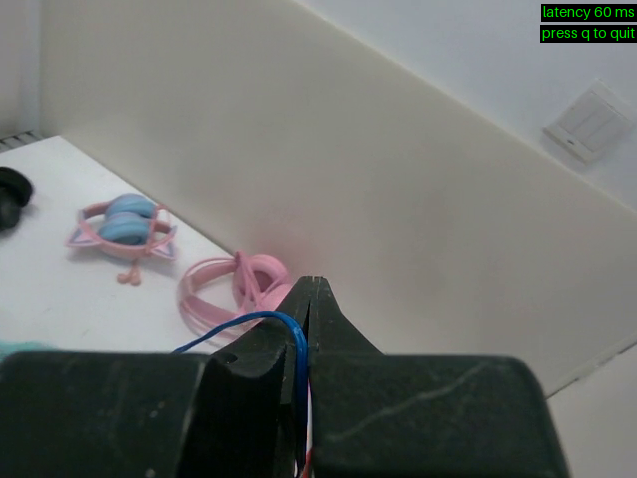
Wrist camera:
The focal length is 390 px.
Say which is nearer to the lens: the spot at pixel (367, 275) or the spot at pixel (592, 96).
spot at pixel (592, 96)

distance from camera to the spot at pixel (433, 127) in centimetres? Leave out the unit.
58.2

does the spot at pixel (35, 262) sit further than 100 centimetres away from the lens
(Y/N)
N

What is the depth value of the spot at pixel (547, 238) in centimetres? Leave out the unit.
61.0

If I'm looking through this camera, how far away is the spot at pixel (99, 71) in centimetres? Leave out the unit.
73.2

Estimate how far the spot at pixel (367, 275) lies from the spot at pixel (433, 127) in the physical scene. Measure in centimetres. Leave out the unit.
31.0

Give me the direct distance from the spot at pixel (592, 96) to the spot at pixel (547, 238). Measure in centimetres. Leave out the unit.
21.5

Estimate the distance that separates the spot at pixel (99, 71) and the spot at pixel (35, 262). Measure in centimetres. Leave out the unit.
36.7

